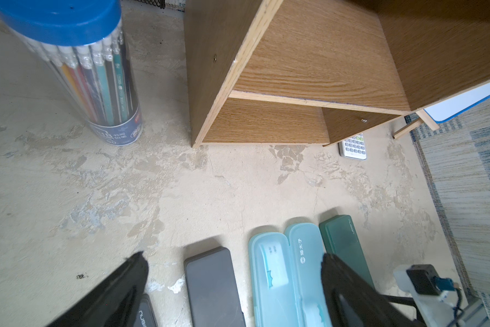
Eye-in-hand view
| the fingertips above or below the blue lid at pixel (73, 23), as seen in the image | below |
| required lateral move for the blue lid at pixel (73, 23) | left |
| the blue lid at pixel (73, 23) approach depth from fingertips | 66 mm |
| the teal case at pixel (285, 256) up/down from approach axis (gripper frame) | down: 196 mm |
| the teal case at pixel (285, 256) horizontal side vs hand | right |
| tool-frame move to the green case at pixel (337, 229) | right: 202 mm, then down: 194 mm, then forward: 203 mm |
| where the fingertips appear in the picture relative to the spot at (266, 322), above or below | above |
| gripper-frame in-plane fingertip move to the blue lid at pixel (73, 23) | left: 96 mm, then up: 106 mm |
